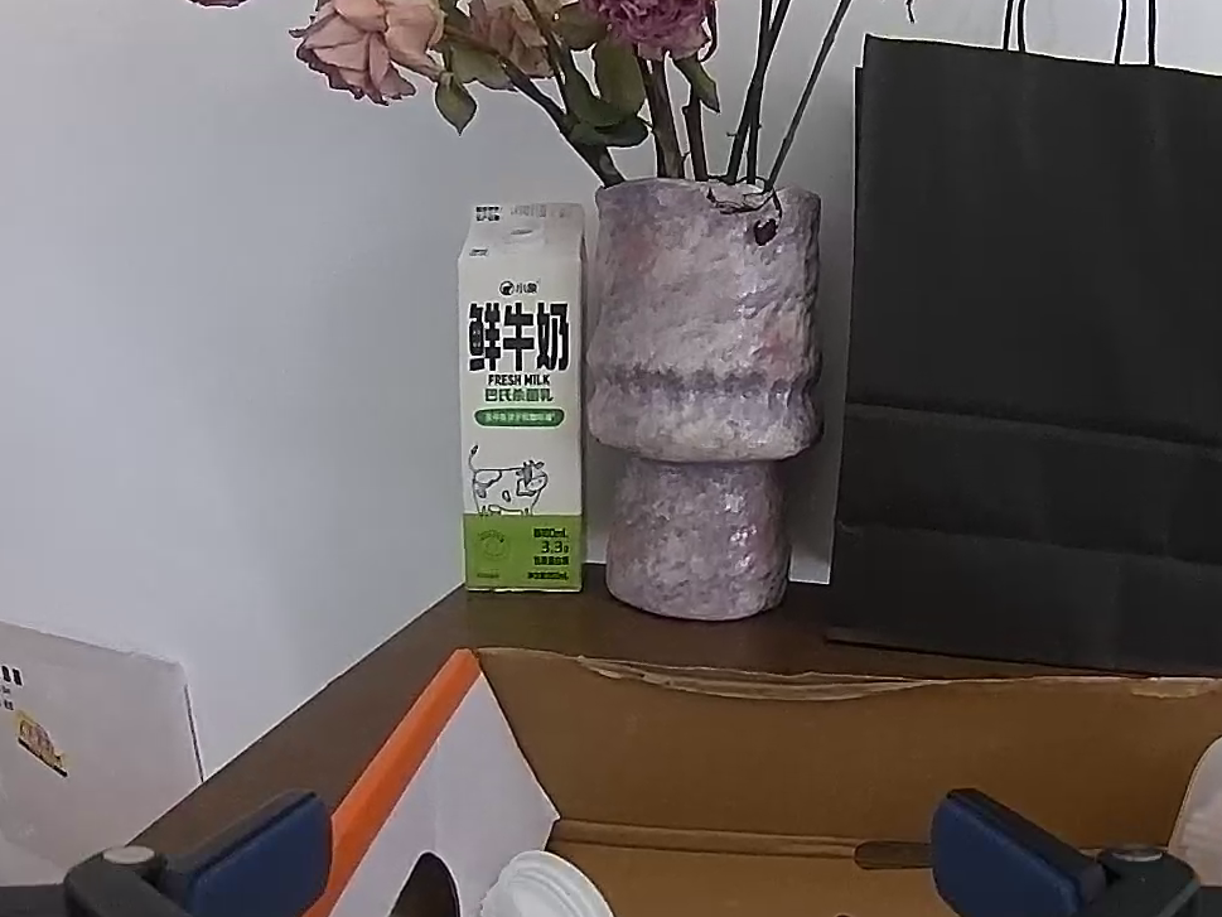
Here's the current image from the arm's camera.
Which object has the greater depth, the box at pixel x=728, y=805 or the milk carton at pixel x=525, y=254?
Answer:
The milk carton
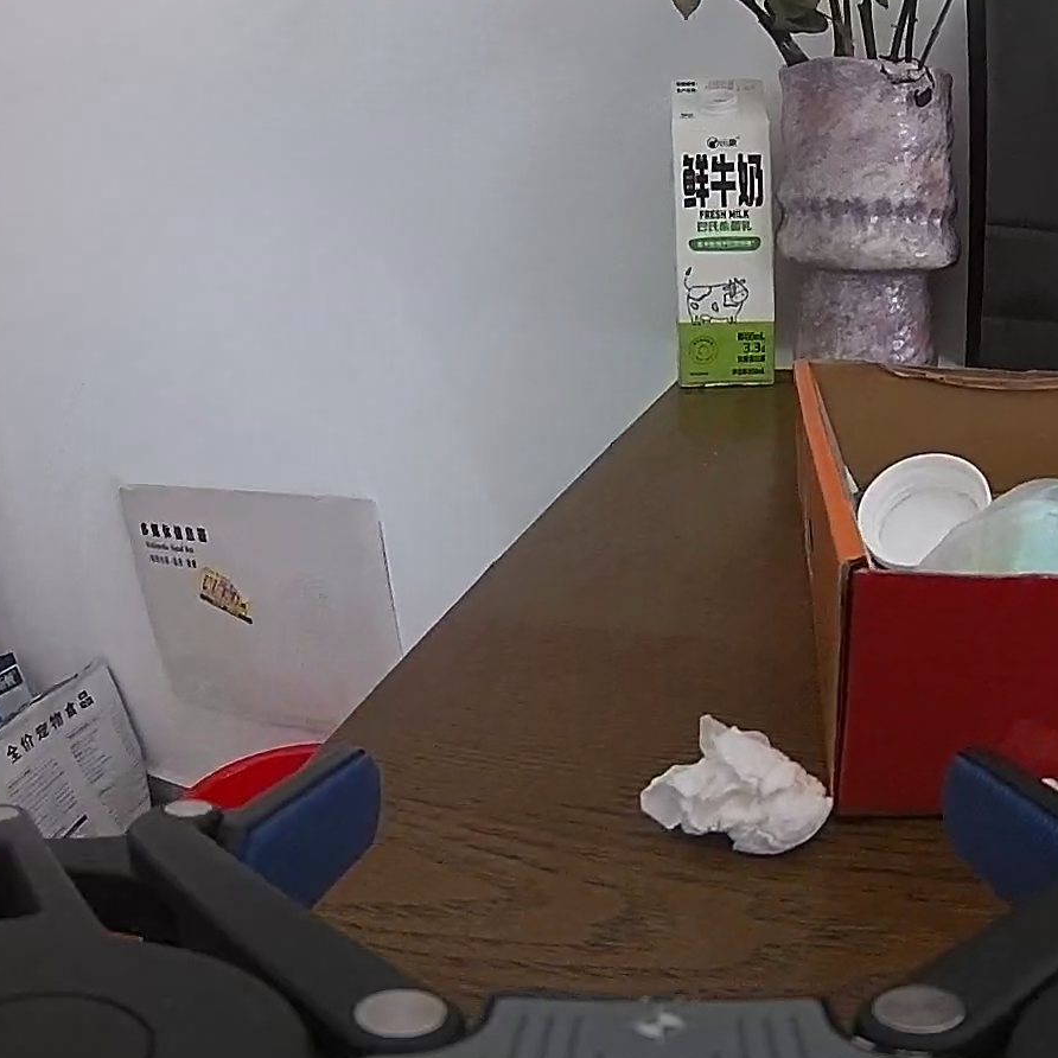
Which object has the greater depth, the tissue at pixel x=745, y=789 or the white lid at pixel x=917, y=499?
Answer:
The white lid
